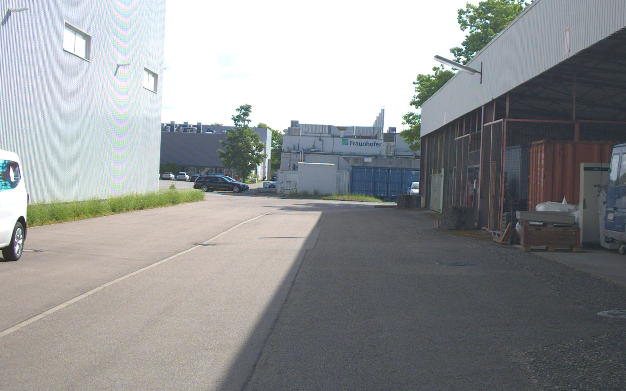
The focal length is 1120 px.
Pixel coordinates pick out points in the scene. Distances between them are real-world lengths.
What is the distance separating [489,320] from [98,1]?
1319 inches

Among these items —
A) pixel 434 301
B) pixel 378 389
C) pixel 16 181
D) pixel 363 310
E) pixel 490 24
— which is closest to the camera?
pixel 378 389

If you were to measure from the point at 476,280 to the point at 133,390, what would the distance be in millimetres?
9800

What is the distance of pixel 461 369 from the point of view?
29.8ft

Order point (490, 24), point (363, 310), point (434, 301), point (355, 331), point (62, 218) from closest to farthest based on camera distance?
point (355, 331)
point (363, 310)
point (434, 301)
point (62, 218)
point (490, 24)

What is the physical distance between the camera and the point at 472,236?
30226 mm

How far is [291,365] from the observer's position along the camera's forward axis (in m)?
9.20

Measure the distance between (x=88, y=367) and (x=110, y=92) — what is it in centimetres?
3776

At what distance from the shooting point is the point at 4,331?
10.9 meters

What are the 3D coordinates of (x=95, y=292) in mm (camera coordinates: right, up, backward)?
(-2805, -1298, -14509)

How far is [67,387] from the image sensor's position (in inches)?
321

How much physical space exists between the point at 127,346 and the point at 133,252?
459 inches

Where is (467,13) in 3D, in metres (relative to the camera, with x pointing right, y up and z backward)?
(10.03, 11.31, -71.57)

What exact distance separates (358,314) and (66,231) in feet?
50.0

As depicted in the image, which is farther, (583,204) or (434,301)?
(583,204)

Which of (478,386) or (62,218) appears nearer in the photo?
(478,386)

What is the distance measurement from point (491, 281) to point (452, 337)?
637 centimetres

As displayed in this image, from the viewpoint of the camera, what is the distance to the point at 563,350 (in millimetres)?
10190

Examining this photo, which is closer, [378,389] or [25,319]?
[378,389]

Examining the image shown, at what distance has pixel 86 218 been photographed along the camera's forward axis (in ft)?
104

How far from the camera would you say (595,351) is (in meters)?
10.1

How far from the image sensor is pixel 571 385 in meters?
8.38

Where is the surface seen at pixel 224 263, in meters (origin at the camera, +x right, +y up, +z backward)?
(-1.53, -1.27, -19.72)
